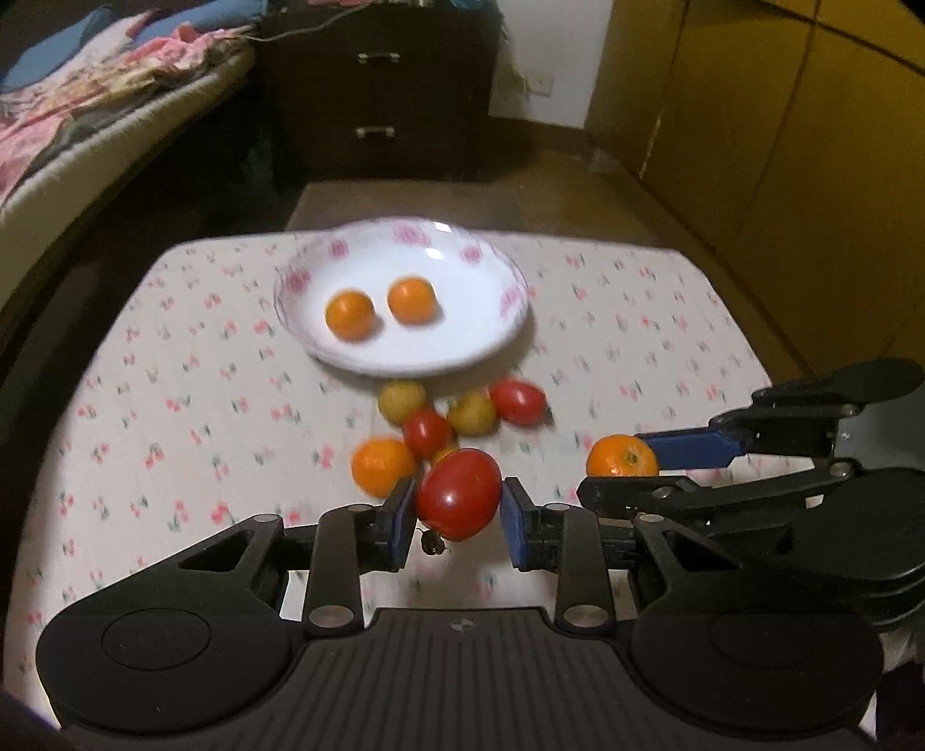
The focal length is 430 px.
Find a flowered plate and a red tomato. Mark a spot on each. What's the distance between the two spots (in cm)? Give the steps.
Flowered plate: pixel (480, 287), depth: about 34.3 cm
Red tomato: pixel (461, 494), depth: about 13.8 cm
Offset across the image: about 11.7 cm
Depth offset = 34.3 - 13.8 = 20.5 cm
Distance = sqrt(offset across the image^2 + depth offset^2) = sqrt(11.7^2 + 20.5^2) = 23.6 cm
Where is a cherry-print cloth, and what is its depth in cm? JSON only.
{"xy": [200, 420], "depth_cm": 24.2}
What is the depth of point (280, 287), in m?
0.28
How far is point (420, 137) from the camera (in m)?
0.94
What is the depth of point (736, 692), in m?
0.04
